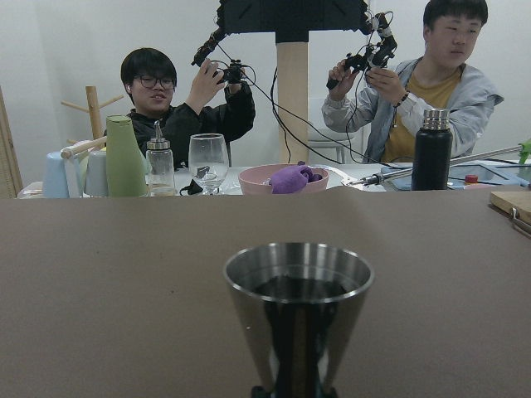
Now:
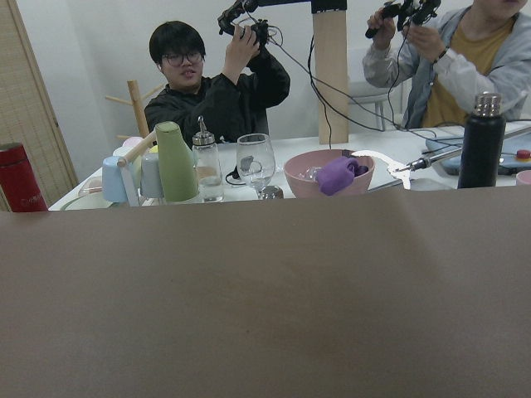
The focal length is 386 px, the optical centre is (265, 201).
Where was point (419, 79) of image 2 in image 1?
[378, 123]
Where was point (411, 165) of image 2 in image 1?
[365, 180]
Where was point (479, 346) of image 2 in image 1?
[422, 303]
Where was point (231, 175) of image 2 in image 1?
[186, 189]
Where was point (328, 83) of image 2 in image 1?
[288, 110]
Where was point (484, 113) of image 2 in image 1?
[432, 126]
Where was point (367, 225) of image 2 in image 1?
[316, 213]
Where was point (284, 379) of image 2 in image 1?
[206, 331]
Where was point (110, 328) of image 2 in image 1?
[14, 290]
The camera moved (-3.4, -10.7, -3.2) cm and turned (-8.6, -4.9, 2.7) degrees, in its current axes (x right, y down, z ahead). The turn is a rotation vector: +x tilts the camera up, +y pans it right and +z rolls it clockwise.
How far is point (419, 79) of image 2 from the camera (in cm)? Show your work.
In image 1: (378, 123)
Lens distortion: small
With the camera's turn undone = (378, 123) rotated by (8.6, 4.9, -2.7) degrees = (415, 50)
Parallax in y = 50 - 79 = -29 px
Pixels from centre = 50 - 201 = -151 px
Depth = (focal length * move down - pixels from centre * move ahead) / parallax = (386 * (-10.7) - (-151) * (-3.2)) / (-29) = (-4130.2 - 483.2) / (-29) = -4613.4 / (-29) = 159.1 cm
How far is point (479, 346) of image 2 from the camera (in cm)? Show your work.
In image 1: (422, 303)
Lens distortion: small
With the camera's turn undone = (422, 303) rotated by (8.6, 4.9, -2.7) degrees = (461, 237)
Parallax in y = 237 - 346 = -109 px
Pixels from centre = 237 - 201 = 36 px
Depth = (focal length * move down - pixels from centre * move ahead) / parallax = (386 * (-10.7) - 36 * (-3.2)) / (-109) = (-4130.2 - (-115.2)) / (-109) = -4015 / (-109) = 36.8 cm
